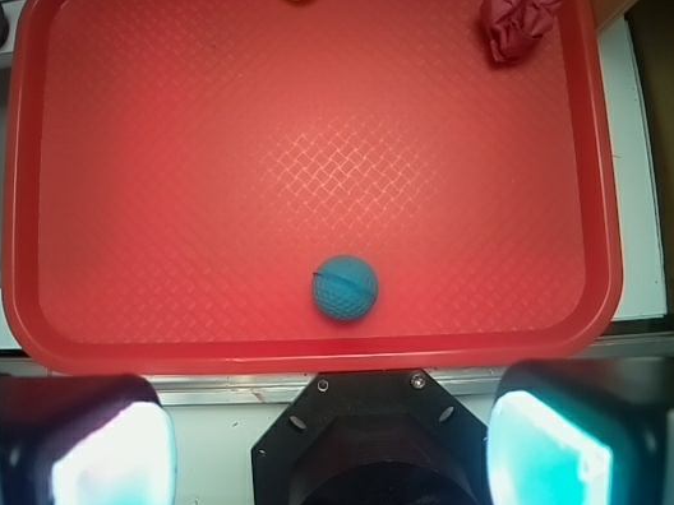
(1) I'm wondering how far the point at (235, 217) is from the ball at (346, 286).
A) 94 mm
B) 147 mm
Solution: A)
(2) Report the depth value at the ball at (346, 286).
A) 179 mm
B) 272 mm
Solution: B)
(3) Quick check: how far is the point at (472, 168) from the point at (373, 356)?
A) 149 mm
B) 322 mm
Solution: A)
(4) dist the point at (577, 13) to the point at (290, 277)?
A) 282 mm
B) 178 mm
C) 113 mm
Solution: A)
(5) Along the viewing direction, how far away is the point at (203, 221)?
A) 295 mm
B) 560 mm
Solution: A)
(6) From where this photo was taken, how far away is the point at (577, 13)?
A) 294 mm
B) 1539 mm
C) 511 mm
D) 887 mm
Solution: A)
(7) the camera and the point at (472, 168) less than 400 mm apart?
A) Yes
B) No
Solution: A)
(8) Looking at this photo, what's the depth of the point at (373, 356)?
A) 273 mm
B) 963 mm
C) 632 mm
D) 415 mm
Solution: A)
